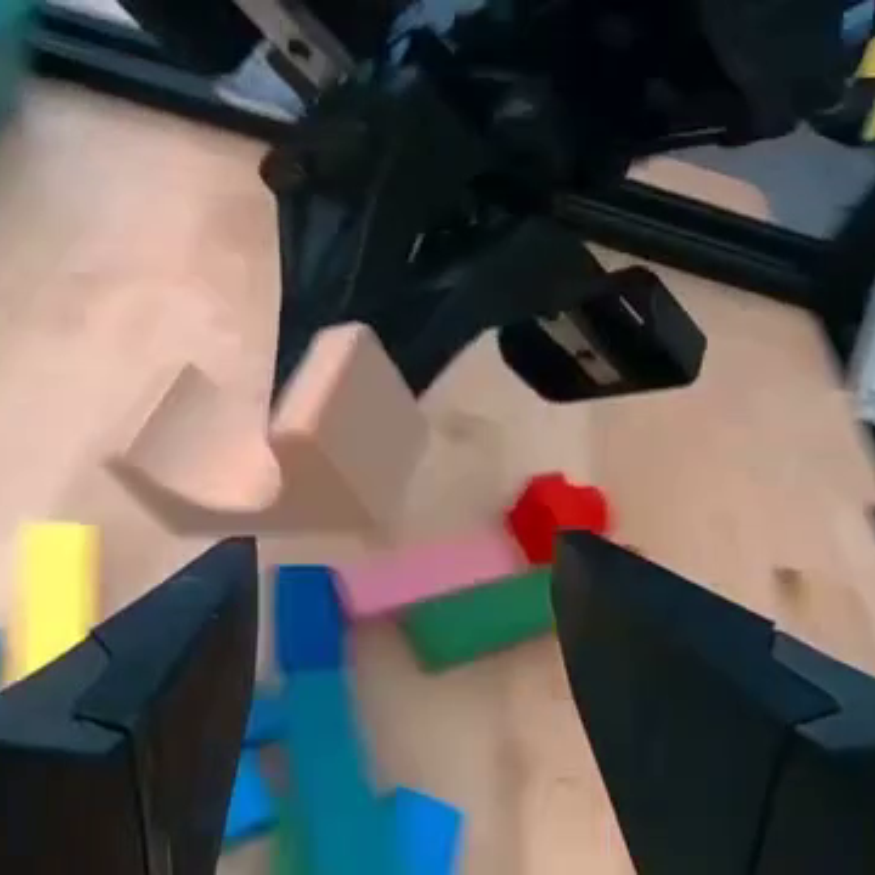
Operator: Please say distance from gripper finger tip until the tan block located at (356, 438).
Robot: about 4.0 centimeters
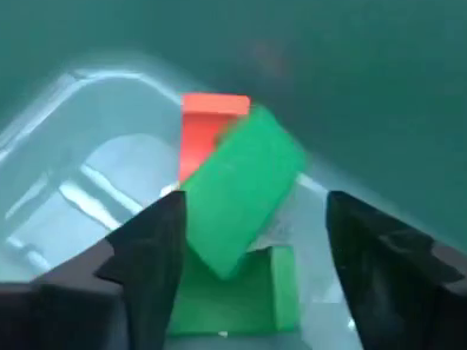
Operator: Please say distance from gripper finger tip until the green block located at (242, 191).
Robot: about 1.8 centimeters
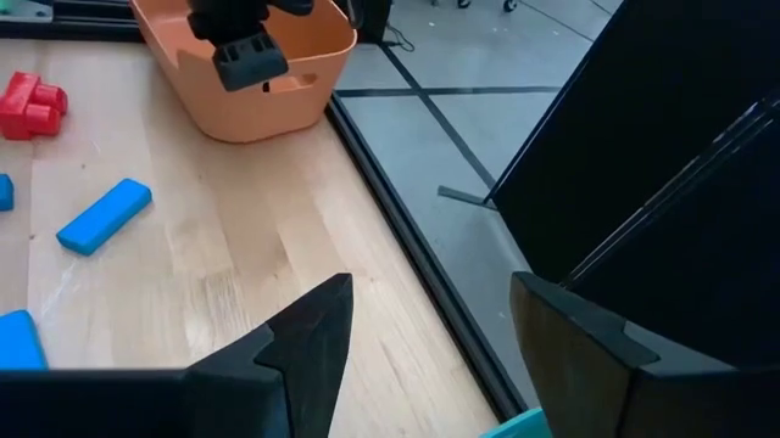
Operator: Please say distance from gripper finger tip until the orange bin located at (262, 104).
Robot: about 34.5 centimeters
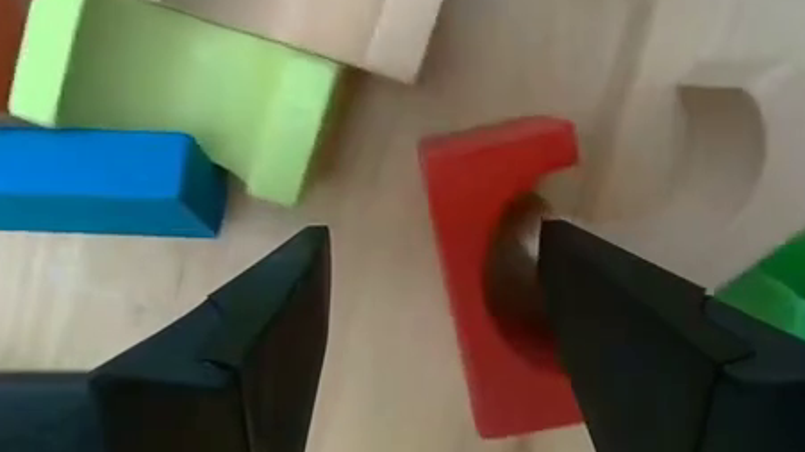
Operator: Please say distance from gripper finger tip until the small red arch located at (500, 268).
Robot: about 1.7 centimeters
